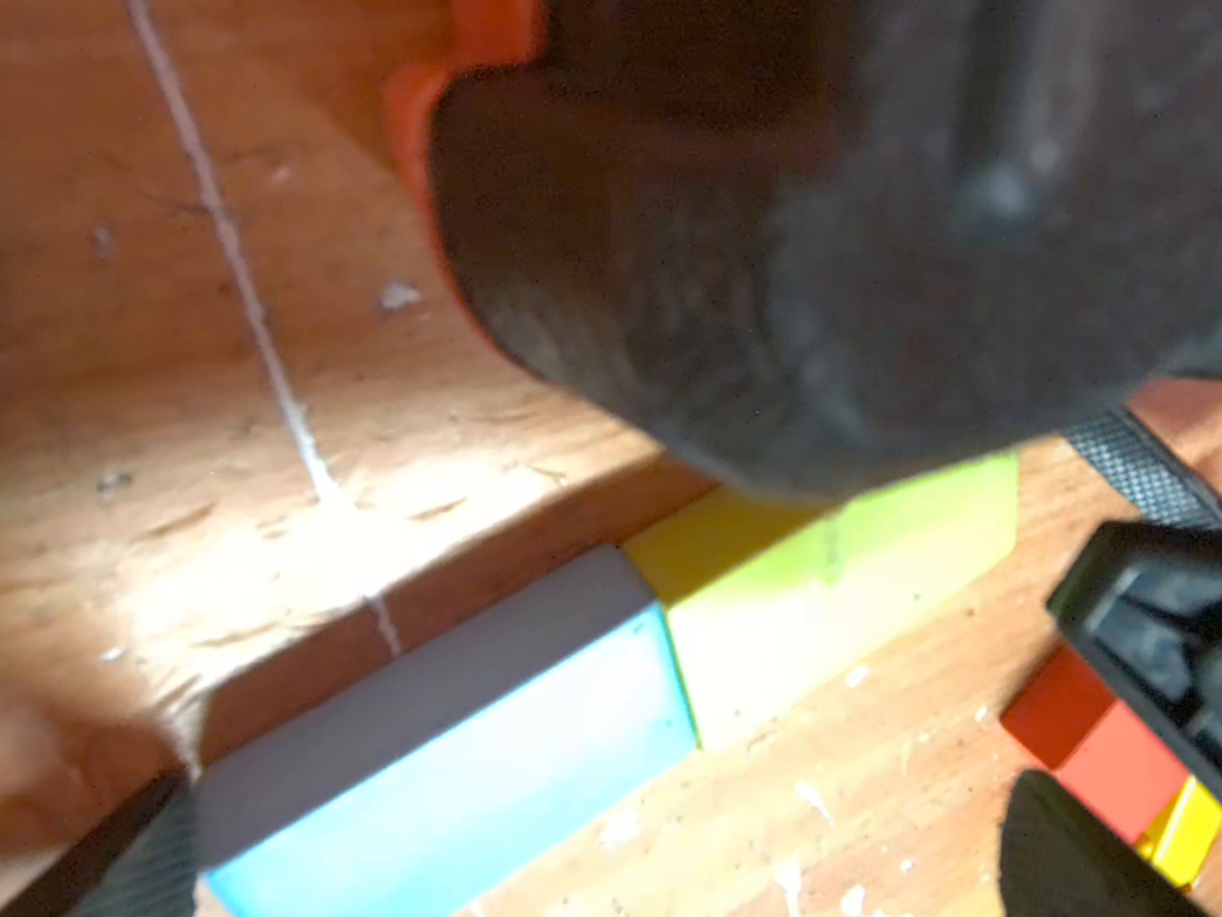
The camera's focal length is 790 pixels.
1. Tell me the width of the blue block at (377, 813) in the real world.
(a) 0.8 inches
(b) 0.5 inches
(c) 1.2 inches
(c) 1.2 inches
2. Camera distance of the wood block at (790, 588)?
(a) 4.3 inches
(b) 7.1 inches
(a) 4.3 inches
